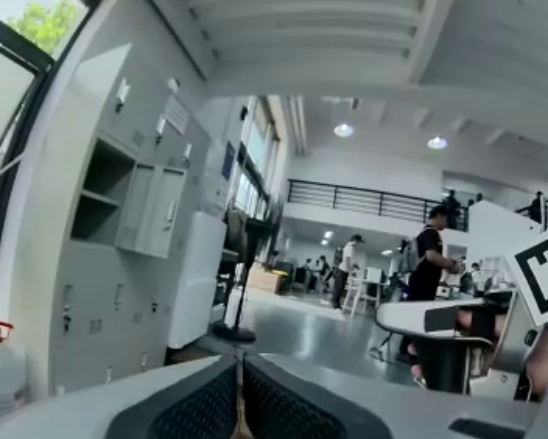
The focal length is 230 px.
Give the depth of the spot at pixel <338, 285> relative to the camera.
around 172.7 in
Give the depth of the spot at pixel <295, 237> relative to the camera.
around 220.8 in
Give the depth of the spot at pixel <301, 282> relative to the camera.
around 207.6 in
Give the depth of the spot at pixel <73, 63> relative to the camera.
around 36.3 in
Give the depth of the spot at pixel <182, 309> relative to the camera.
around 56.6 in
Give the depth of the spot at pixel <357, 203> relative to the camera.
around 225.4 in
